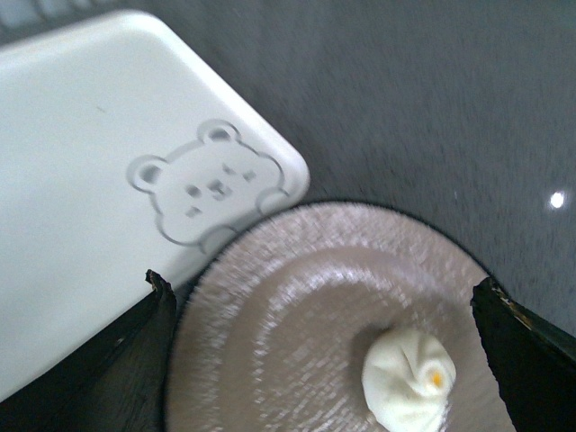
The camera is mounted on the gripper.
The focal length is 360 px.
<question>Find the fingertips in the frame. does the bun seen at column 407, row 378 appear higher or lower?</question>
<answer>Lower</answer>
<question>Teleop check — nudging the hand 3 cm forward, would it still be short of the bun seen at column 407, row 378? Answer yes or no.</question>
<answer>Yes</answer>
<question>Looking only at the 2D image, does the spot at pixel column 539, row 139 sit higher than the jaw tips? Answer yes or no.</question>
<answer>Yes</answer>
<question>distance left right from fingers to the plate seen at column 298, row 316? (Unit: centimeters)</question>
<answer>left 0.2</answer>
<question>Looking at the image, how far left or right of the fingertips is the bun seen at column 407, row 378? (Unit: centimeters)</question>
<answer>right 5.8</answer>
